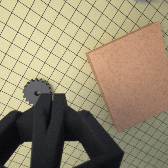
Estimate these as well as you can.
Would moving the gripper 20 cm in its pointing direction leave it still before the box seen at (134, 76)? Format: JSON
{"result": false}
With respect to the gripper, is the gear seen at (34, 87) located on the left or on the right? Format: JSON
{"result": "left"}
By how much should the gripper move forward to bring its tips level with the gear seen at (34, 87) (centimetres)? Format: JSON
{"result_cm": 10.8}
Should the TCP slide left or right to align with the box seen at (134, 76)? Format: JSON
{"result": "right"}
